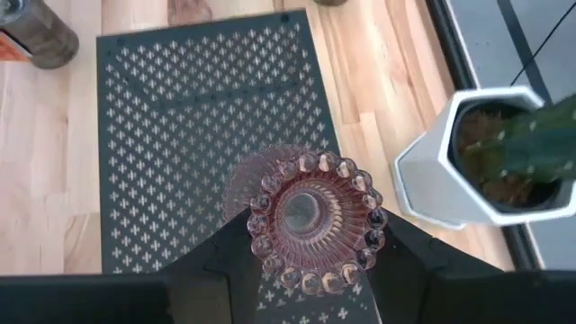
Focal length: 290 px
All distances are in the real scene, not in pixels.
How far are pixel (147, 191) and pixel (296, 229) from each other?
approx. 21.2 centimeters
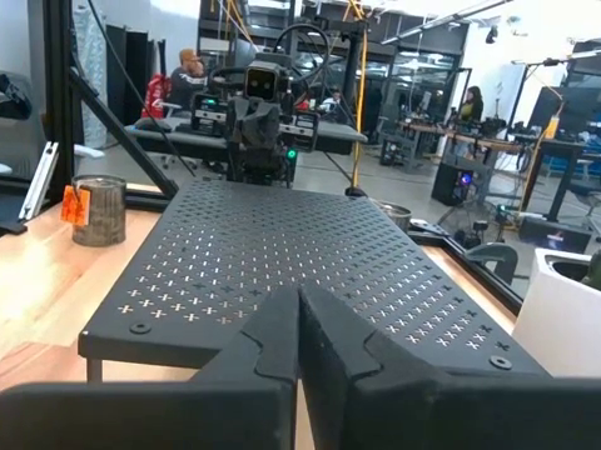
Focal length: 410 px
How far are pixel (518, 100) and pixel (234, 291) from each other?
approx. 558.9 centimeters
